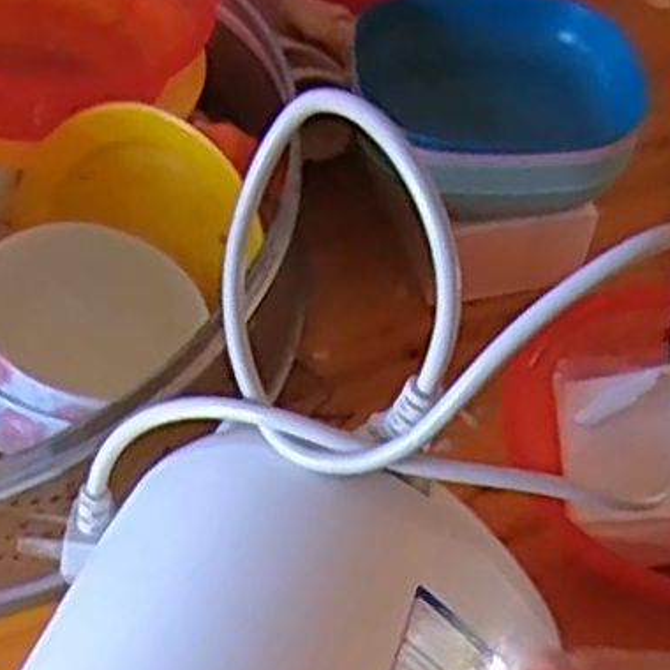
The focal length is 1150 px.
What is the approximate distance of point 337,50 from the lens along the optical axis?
0.673 m

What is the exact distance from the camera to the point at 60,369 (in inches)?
18.00

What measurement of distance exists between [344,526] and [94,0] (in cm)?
41.1

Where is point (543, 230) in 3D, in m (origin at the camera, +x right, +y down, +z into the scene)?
(0.109, -0.055, 0.610)

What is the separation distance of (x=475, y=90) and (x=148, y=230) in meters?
0.198

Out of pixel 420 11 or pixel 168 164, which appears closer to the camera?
pixel 168 164

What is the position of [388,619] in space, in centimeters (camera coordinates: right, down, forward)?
(1.6, 8.5, 33.6)

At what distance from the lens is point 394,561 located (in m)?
0.350

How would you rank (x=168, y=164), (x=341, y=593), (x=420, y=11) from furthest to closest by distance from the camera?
1. (x=420, y=11)
2. (x=168, y=164)
3. (x=341, y=593)

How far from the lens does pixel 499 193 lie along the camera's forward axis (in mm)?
577

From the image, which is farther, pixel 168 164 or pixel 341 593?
pixel 168 164

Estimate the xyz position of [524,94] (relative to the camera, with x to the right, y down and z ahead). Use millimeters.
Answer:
(101, -128, 626)

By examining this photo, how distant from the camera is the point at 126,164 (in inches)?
21.01

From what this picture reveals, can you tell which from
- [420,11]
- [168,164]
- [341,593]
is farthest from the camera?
[420,11]

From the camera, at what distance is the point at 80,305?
47.9cm

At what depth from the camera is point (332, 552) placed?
34.3cm

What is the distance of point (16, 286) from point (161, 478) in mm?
128

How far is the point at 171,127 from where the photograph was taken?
1.691 feet

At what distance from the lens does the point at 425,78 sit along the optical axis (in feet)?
2.007

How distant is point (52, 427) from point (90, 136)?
0.489ft

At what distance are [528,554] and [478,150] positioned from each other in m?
0.193

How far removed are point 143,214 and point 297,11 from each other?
0.671ft
